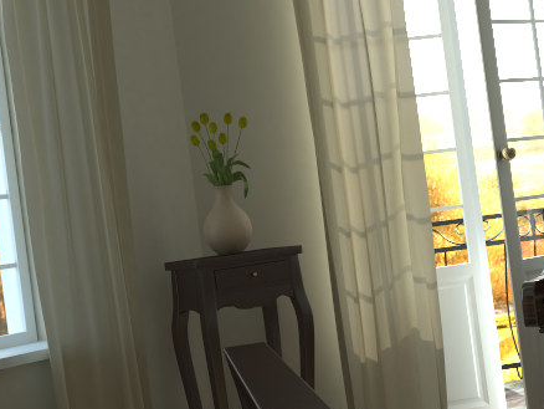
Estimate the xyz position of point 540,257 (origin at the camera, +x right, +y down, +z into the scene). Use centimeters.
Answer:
(131, 26, 532)

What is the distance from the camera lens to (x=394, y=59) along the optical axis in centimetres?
505

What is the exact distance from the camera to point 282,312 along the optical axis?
201 inches

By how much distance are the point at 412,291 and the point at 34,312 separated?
171 cm

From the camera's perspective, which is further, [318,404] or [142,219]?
[142,219]

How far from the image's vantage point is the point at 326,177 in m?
5.03

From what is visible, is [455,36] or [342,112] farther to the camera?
[455,36]

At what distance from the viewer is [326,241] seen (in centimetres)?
501

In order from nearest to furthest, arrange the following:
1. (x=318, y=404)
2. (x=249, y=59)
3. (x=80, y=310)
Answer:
(x=318, y=404), (x=80, y=310), (x=249, y=59)

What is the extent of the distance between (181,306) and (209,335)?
0.26 meters

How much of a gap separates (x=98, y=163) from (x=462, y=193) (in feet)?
6.49

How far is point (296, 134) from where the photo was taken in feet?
16.9

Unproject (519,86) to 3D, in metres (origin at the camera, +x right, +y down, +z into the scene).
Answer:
(1.22, -0.58, 5.36)

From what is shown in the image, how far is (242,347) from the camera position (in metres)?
1.35

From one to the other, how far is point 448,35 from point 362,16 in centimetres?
72

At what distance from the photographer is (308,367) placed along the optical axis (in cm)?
473

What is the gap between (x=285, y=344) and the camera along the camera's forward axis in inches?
201

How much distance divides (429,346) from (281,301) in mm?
711

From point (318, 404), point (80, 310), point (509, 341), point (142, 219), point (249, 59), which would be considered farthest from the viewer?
point (509, 341)

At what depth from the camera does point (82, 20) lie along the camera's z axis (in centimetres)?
443

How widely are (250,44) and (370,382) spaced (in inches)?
64.9

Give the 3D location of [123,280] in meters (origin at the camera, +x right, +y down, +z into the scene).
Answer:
(-0.59, 0.30, 4.42)

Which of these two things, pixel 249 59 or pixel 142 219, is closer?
pixel 142 219
